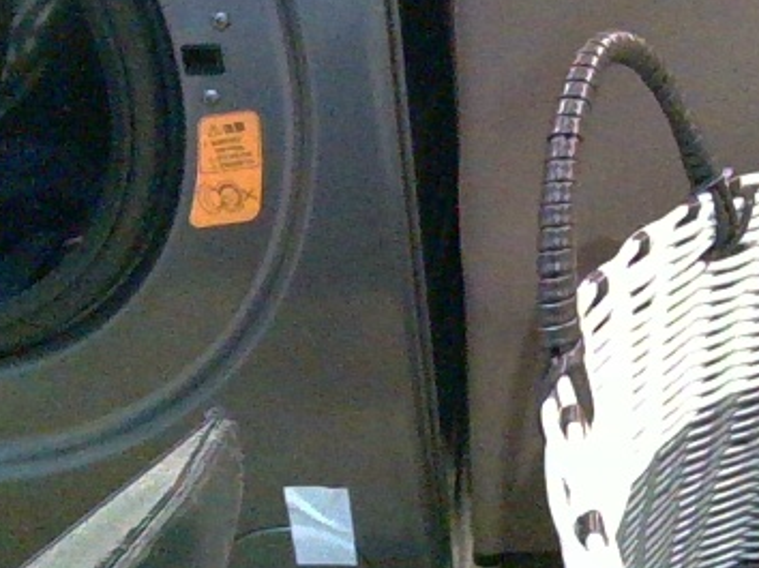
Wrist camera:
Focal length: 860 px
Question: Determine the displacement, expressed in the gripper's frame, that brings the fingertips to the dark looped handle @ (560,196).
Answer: 0.3 inches right, 1.7 inches down and 5.6 inches forward

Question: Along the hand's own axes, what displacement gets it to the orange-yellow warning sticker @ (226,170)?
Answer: 5.8 inches left, 4.5 inches down and 12.2 inches forward

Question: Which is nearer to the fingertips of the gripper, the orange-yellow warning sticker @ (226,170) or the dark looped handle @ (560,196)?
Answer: The dark looped handle

